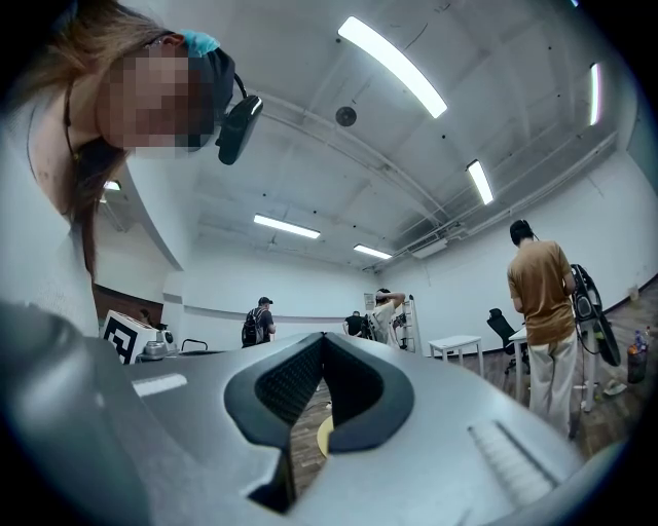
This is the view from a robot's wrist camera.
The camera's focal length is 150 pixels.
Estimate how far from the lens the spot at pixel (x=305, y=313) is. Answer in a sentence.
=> Its depth is about 3.42 meters.
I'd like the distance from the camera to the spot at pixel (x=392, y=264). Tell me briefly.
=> About 4.51 meters from the camera.
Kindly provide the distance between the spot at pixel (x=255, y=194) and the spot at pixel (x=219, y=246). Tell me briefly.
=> approx 1.46 meters
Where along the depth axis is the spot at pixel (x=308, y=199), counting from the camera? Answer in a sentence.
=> I'd say 2.61 meters.
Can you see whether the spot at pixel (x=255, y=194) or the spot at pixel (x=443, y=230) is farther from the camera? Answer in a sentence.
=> The farther one is the spot at pixel (x=443, y=230).
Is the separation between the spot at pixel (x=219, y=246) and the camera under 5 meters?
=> Yes
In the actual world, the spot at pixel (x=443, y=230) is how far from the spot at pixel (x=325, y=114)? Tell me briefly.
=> approx 3.15 meters
